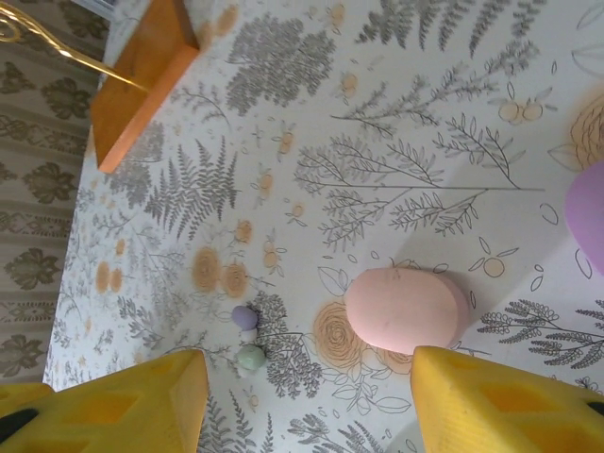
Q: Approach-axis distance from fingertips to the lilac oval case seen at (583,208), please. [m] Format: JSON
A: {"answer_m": 0.057}
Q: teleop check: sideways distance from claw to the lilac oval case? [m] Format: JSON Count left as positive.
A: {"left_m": -0.104}
